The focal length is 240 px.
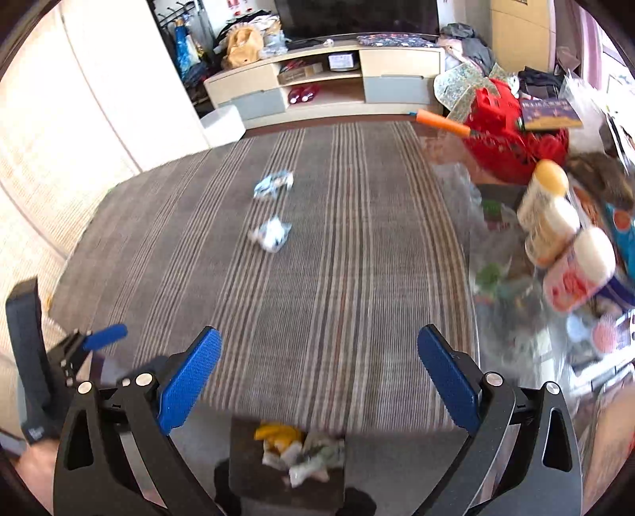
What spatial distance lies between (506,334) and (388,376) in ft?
0.686

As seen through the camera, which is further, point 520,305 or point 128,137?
point 128,137

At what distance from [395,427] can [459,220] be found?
0.369m

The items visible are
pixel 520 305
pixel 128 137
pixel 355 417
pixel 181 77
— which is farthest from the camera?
pixel 181 77

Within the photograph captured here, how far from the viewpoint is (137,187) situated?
0.560m

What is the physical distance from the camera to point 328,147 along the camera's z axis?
0.427m

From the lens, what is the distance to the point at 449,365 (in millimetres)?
74

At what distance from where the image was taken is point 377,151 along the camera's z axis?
39.3 cm

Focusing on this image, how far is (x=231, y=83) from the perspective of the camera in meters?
1.190

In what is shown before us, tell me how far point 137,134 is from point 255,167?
76.0cm

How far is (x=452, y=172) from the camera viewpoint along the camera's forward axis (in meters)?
0.451

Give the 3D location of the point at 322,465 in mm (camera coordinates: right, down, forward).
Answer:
(11, 374, 332)

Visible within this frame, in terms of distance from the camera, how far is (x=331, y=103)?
51.23 inches

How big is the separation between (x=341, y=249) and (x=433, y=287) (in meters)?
0.115

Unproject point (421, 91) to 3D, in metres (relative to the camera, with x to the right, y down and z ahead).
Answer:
(0.618, -1.009, 1.093)

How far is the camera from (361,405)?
191 millimetres

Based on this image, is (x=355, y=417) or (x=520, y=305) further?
(x=520, y=305)

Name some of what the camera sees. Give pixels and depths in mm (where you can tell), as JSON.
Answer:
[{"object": "brown bin", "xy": [246, 468]}, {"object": "red basket", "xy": [516, 135]}, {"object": "white box", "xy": [222, 123], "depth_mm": 1170}, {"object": "glass table", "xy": [512, 302]}, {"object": "TV cabinet", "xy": [325, 79]}]
